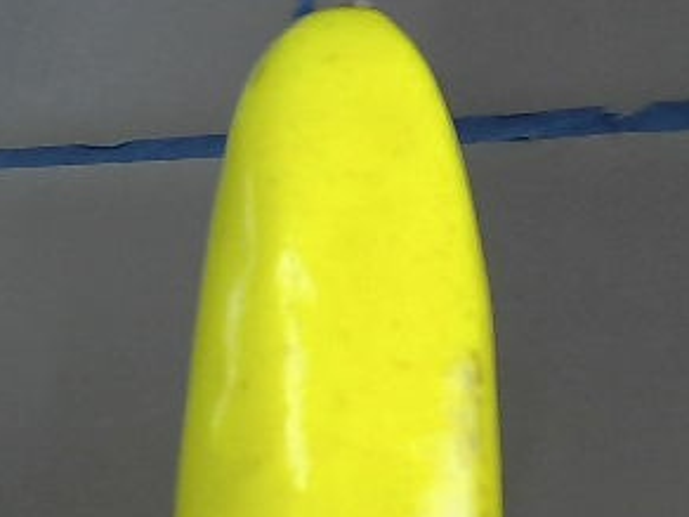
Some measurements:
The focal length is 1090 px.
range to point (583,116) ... 390 mm.
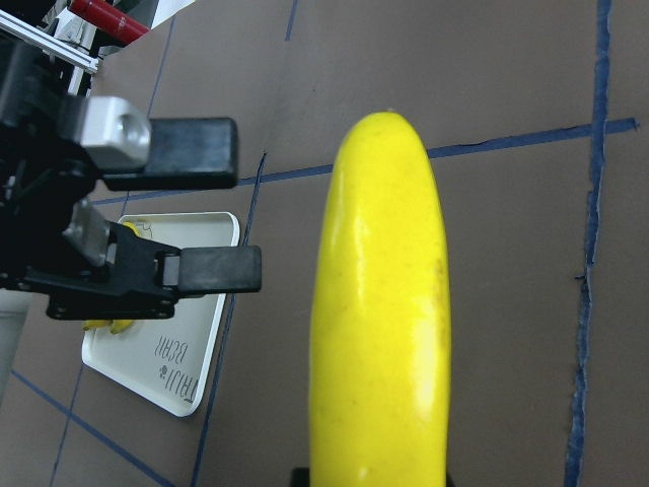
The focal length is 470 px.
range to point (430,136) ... 448 mm.
